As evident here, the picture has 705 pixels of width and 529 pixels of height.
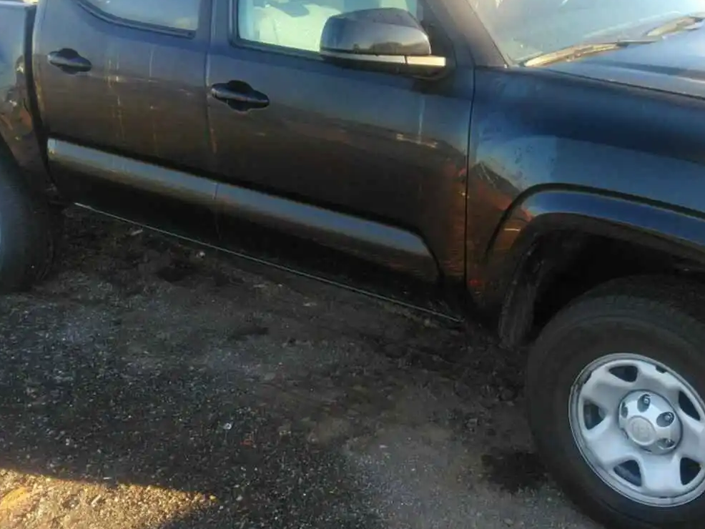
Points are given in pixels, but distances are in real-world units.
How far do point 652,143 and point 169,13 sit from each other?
208 centimetres

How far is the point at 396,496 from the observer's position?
3.22 metres

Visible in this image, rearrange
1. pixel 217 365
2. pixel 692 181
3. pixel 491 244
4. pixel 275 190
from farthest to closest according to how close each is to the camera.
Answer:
pixel 217 365, pixel 275 190, pixel 491 244, pixel 692 181

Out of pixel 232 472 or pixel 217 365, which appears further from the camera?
pixel 217 365

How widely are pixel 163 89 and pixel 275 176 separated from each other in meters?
0.62

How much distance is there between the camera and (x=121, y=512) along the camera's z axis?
3.24 meters

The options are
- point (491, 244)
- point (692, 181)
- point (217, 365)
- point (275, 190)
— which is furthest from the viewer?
point (217, 365)

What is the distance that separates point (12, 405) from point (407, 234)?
1812 mm

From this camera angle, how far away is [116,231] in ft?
18.6

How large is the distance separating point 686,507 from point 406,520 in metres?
0.89

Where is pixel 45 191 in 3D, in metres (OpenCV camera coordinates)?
(-1.38, -0.34, 4.57)

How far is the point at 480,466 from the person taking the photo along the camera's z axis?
11.0 ft

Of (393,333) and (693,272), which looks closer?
(693,272)

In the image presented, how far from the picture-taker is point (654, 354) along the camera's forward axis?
102 inches

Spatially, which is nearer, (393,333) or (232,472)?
(232,472)

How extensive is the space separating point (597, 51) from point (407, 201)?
780 mm

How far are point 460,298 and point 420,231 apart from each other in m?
0.25

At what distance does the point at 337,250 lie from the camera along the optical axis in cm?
340

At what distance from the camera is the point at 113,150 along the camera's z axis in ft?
13.4

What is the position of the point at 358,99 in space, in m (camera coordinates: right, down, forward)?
(0.02, -0.54, 3.13)

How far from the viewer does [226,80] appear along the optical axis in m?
3.52

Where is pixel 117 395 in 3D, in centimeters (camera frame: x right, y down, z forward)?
(-92, 52, 397)

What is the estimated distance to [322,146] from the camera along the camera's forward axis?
3261mm
